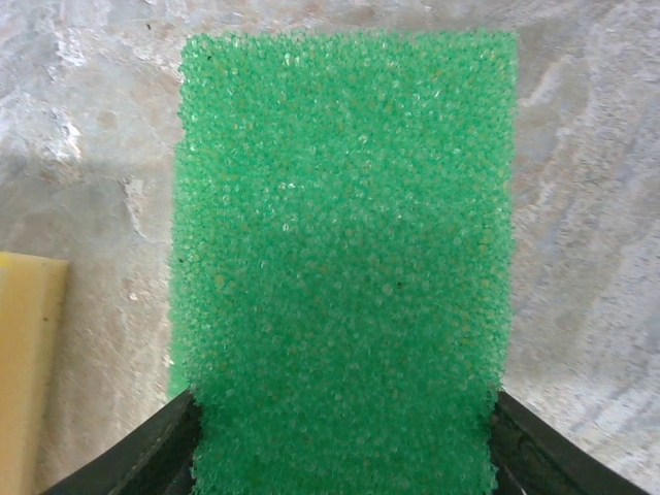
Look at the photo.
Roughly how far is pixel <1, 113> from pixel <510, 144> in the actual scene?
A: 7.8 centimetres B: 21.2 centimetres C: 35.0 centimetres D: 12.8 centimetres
B
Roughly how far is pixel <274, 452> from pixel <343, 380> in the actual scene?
1.9 centimetres.
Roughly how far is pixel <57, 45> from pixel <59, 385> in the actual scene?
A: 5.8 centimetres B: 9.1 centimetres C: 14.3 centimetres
C
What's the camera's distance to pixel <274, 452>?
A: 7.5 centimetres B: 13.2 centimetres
A
